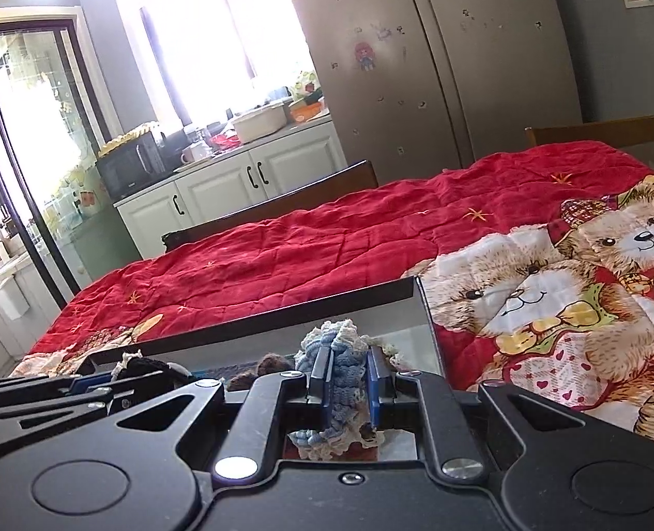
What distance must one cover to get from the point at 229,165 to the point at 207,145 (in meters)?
0.213

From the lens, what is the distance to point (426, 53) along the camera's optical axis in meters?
1.111

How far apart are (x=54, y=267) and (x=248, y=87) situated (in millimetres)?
1452

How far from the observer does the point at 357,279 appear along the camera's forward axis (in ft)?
1.144

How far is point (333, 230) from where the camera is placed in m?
0.471

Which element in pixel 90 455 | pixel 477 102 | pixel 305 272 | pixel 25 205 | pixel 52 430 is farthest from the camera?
pixel 25 205

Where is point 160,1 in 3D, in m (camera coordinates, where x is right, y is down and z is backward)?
(-1.051, -1.601, -1.780)

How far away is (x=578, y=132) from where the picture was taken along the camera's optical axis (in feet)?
1.708

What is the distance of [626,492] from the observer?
38 mm

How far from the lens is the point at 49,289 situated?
155.9cm

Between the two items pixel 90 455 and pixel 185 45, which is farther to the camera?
pixel 185 45

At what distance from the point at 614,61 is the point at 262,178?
155.0 cm

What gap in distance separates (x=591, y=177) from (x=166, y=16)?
241.3cm

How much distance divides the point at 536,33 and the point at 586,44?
195 mm

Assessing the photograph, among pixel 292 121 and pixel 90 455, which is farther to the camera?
pixel 292 121

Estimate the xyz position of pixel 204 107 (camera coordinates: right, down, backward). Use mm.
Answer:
(-748, -944, -2102)

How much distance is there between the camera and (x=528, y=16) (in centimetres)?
97.9

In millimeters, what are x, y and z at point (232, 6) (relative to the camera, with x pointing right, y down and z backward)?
(-563, -1466, -1784)

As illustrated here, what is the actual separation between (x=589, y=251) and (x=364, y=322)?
19.1 cm

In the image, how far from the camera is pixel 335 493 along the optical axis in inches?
2.02

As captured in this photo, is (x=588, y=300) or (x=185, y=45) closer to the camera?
(x=588, y=300)

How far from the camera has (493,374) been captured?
200 millimetres

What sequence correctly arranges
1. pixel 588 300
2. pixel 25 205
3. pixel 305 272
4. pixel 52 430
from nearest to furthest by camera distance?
pixel 52 430 → pixel 588 300 → pixel 305 272 → pixel 25 205
